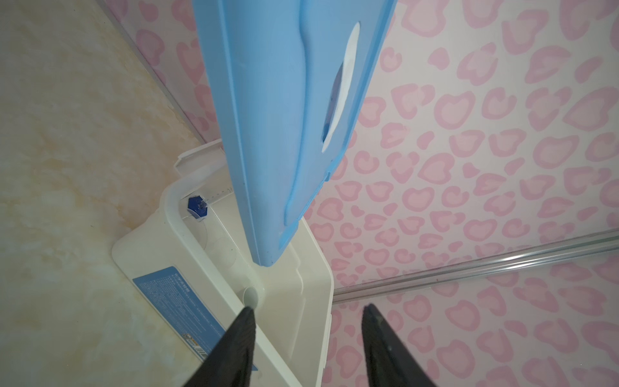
**From the jaws, how far left or right is the blue-based cylinder at pixel column 197, row 206?**
Left: 212 mm.

**The small white cup at pixel column 250, row 296 or the white bin at pixel column 174, row 234: which one is nearer the fingertips?**
The white bin.

**150 mm forward along the gripper axis — would that still leave it short of the blue-based cylinder at pixel column 197, row 206? True or false?**
True.

